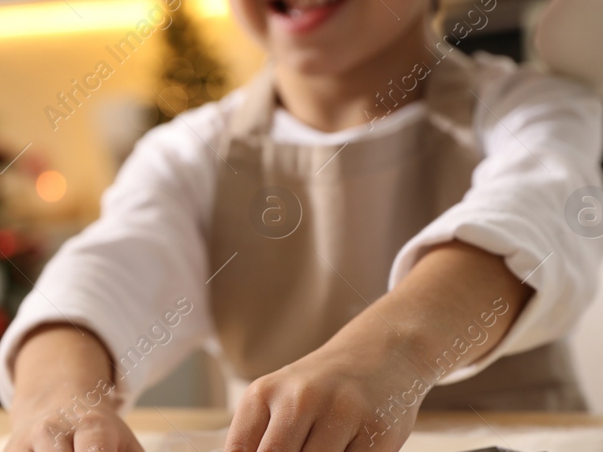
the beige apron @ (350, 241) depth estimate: 1010 mm
